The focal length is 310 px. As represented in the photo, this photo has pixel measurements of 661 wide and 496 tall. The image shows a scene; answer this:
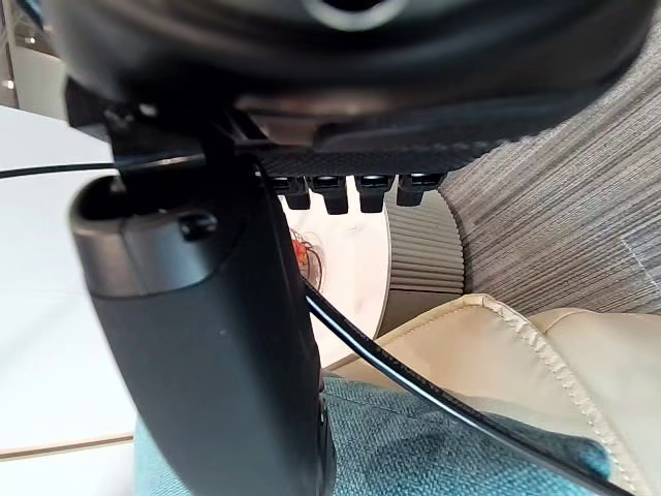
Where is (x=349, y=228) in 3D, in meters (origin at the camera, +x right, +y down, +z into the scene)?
(0.026, -0.052, 0.686)

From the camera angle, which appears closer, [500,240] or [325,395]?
[325,395]

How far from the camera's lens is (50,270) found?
2.802 ft

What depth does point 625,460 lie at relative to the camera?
14.5 centimetres

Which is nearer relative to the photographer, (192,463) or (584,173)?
(192,463)

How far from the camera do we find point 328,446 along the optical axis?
8.6 cm

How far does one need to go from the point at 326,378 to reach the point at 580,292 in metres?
0.581

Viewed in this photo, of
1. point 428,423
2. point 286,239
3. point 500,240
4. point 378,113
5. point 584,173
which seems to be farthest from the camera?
point 500,240

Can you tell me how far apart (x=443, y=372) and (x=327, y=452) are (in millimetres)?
148

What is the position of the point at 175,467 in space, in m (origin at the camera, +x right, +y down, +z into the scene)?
(-0.034, 0.045, 0.065)

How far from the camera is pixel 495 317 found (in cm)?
19.8

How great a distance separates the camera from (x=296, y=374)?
68 millimetres

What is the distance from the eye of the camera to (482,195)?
75.0 centimetres

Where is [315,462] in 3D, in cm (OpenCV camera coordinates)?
(-0.6, 5.1, 7.6)

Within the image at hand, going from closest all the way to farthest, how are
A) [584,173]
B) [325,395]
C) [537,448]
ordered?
1. [537,448]
2. [325,395]
3. [584,173]

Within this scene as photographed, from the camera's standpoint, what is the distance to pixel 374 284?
1.979 feet

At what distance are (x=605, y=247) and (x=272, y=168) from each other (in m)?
0.684

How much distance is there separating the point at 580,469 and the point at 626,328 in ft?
0.687

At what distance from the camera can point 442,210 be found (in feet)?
2.488

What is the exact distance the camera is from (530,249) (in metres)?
0.650

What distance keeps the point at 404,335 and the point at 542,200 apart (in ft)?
1.835

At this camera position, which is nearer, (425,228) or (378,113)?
(378,113)
